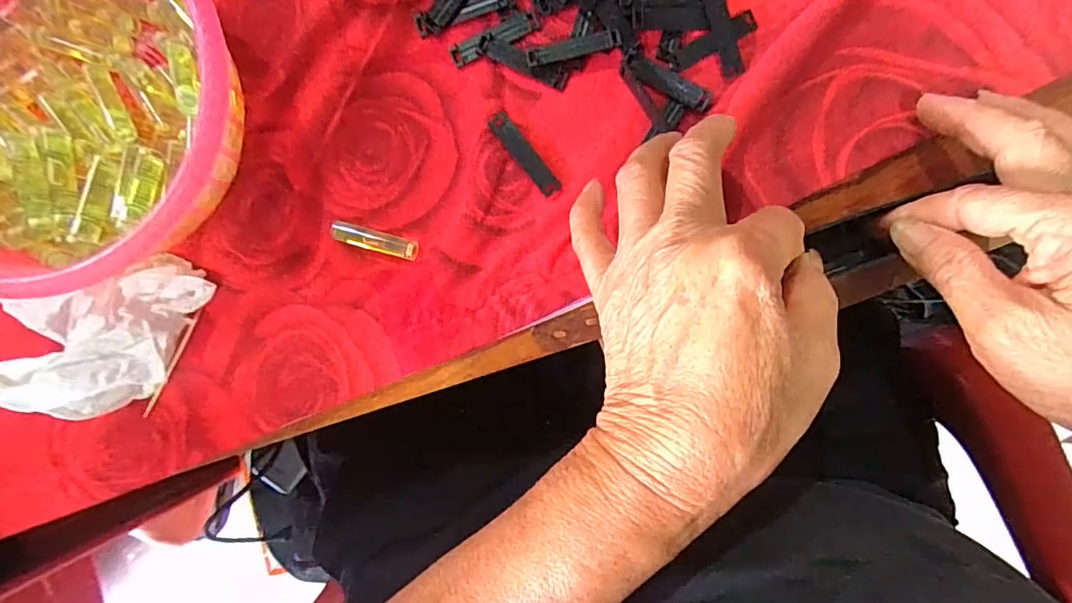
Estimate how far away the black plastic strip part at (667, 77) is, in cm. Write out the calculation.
Edges: (624, 56), (710, 107)
True size: about 4.9 cm
Apparent size = sqrt((710 - 624)^2 + (107 - 56)^2) = 100 px
Focal length: about 520 px
Distance = focal length * true size / apparent size = 520 * 4.9 / 100 = 25.5 cm
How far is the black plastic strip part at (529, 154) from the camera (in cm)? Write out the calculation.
Edges: (494, 116), (554, 194)
True size: about 4.9 cm
Apparent size = sqrt((554 - 494)^2 + (194 - 116)^2) = 98 px
Distance = focal length * true size / apparent size = 520 * 4.9 / 98 = 26.0 cm
